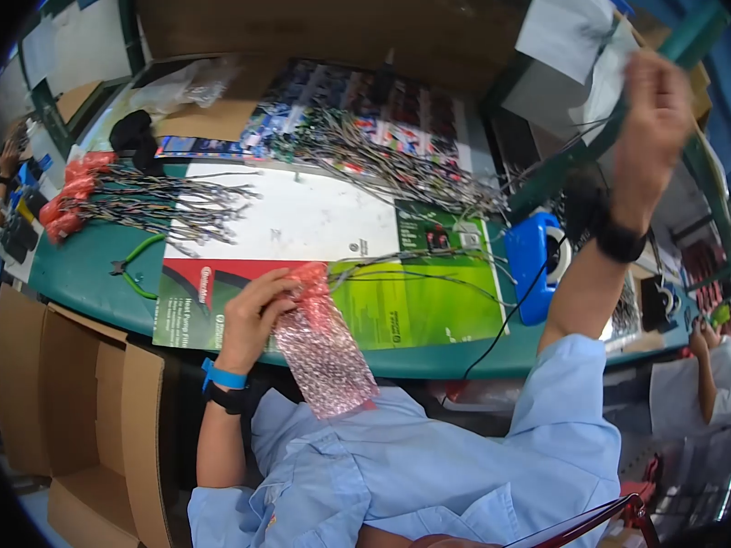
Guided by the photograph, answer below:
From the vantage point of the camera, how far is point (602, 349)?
0.227 metres

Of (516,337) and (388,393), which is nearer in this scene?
(516,337)

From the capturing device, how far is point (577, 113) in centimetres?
20.0

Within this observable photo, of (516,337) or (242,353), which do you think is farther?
(516,337)

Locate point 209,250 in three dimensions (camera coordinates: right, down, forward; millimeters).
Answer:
(-239, -34, 380)

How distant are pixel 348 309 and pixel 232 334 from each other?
6.77 inches

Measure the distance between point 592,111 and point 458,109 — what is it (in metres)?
0.477

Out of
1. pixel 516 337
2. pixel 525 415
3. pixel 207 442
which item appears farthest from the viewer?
pixel 516 337

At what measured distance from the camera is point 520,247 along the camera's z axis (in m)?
0.483

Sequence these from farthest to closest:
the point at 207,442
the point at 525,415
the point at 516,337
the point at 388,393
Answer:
the point at 388,393 > the point at 516,337 > the point at 207,442 > the point at 525,415

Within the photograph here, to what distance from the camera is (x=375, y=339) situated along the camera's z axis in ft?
1.319

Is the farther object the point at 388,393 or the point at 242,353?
the point at 388,393

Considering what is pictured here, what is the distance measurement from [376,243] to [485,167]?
0.314m

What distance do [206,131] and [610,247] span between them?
0.627 m

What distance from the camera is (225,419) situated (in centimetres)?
28.4

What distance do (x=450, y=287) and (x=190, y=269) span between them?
1.380ft

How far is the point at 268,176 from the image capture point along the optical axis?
0.448m

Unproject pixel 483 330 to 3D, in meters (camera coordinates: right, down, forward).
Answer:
(0.201, 0.098, 0.446)

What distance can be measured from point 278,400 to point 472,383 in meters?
0.791

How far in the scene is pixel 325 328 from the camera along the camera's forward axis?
0.383 metres

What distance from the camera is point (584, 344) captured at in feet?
0.781

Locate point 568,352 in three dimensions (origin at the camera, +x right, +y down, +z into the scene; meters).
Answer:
(0.226, 0.089, 0.244)

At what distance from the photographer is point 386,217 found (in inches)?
18.90
